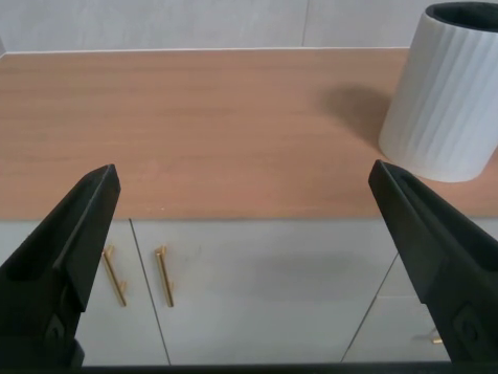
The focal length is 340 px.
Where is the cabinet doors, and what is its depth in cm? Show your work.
Position in the image: (252, 301)
Edges: (151, 292), (376, 290)
Span in the image = √((376 − 151)² + (292 − 290)²) = 225 px
Actual span ≈ 38.5 cm
Depth = focal length × actual span ÷ span in the image = 340 × 38.5 ÷ 225 = 58.2 cm
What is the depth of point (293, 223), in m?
0.44
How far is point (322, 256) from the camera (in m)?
0.50
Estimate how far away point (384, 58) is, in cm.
80.7
